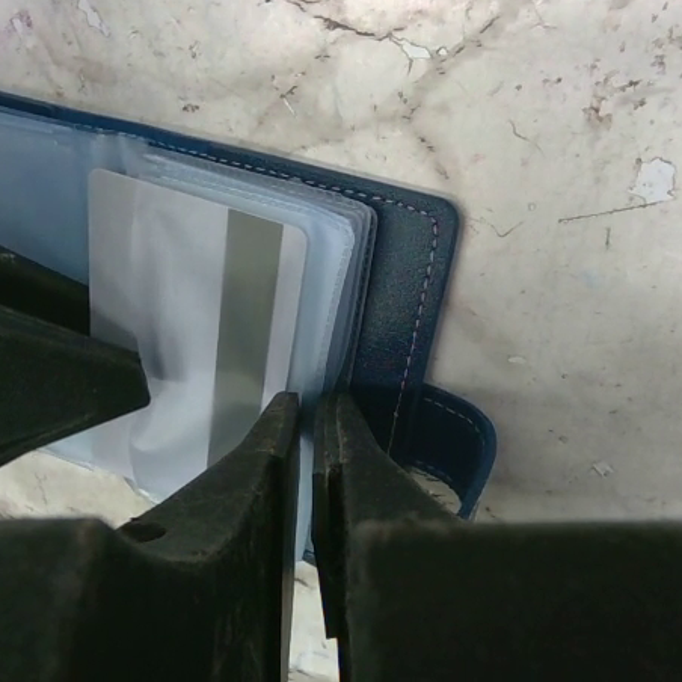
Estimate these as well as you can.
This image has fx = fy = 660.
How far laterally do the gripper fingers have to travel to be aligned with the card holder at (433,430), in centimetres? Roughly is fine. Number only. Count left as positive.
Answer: -3
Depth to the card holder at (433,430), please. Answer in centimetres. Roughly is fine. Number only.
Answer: 15
